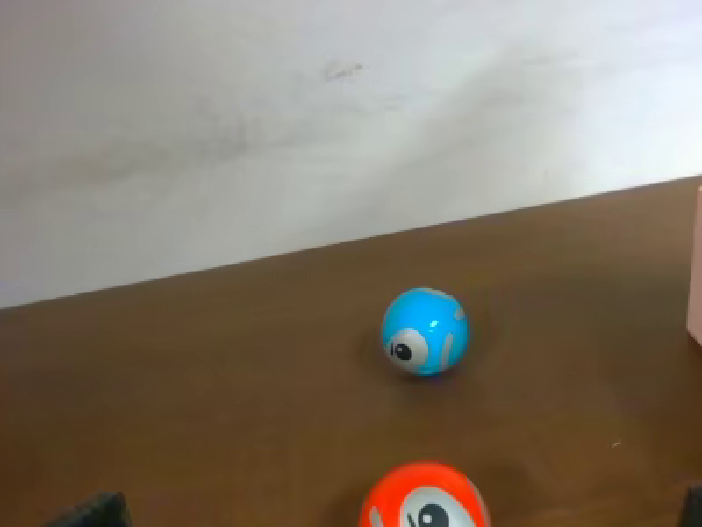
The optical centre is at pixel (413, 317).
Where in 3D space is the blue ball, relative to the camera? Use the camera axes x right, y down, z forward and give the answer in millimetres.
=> (7, 11, 365)
